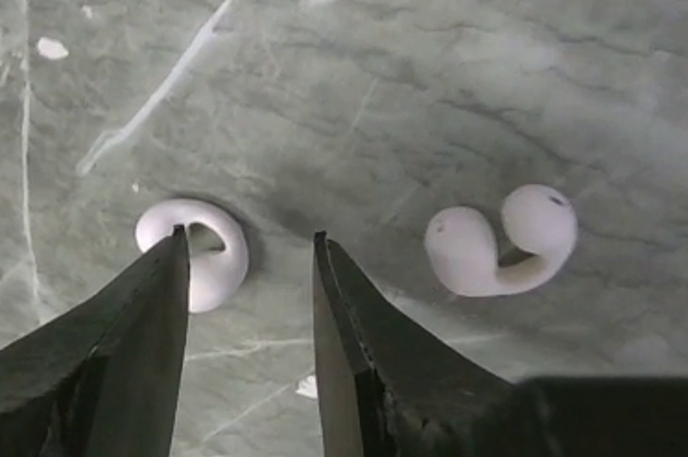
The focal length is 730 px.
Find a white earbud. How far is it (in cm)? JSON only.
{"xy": [537, 214], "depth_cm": 13.1}
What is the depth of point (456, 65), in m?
0.133
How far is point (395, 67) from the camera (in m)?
0.137
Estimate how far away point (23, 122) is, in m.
0.181
